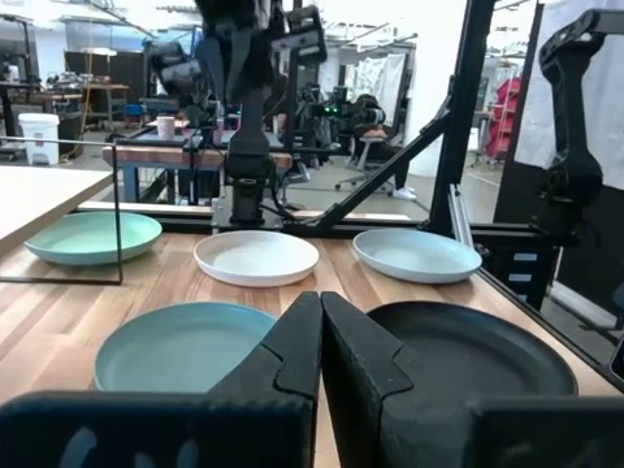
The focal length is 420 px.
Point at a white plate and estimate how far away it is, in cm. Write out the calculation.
Pixel: (254, 259)
Endpoints: (195, 259), (317, 259)
Size in the image = 317 - 195 = 122 px
Actual size ≈ 18.1 cm
Distance from the camera = focal length × actual size / size in the image = 420 × 18.1 / 122 = 62.3 cm
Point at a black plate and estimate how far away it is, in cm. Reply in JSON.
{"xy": [482, 359], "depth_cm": 42.9}
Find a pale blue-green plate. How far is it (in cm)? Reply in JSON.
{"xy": [76, 242], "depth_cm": 65.7}
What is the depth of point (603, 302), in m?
2.453
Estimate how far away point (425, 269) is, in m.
0.658
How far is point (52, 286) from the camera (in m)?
0.533
